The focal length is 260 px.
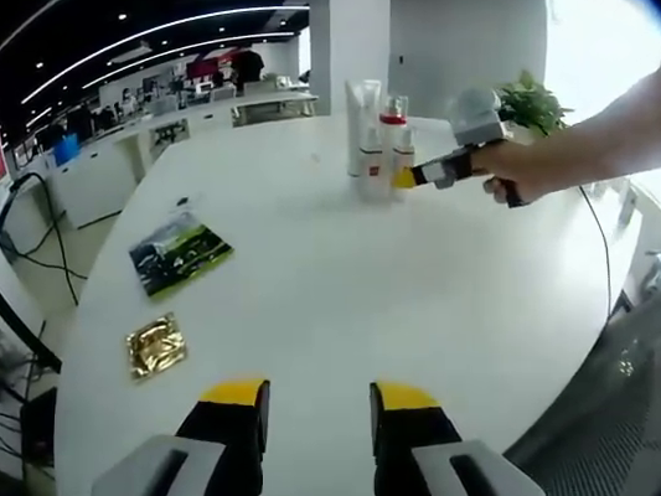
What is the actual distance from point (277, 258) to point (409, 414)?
241mm

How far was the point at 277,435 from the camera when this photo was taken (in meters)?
0.146

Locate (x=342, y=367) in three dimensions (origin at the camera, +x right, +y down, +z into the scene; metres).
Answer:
(0.010, 0.094, 0.192)

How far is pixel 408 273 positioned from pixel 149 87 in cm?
585.4

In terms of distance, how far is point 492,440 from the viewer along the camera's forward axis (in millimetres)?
129

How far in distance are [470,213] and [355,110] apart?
24.7 centimetres

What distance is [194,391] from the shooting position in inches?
6.56

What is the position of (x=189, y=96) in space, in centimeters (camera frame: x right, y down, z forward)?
(-238.7, -266.3, 347.4)

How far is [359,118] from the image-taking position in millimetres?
347

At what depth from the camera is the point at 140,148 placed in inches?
86.54

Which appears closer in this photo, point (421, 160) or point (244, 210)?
point (244, 210)

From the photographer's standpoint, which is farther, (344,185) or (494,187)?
(344,185)

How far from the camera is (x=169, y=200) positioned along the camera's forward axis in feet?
1.434

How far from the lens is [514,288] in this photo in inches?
10.14

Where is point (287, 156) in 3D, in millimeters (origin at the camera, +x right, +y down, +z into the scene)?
(-102, -218, 593)

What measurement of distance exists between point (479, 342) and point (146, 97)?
5923 mm

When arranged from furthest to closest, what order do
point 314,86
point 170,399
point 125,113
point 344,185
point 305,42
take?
point 305,42 → point 125,113 → point 314,86 → point 344,185 → point 170,399

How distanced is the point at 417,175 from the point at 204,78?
4.880 meters

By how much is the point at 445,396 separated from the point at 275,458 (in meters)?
0.135

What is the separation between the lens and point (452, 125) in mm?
276

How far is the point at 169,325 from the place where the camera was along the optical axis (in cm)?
21.6

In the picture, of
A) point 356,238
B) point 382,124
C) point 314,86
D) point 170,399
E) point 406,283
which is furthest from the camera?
point 314,86

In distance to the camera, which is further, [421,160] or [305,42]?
[305,42]
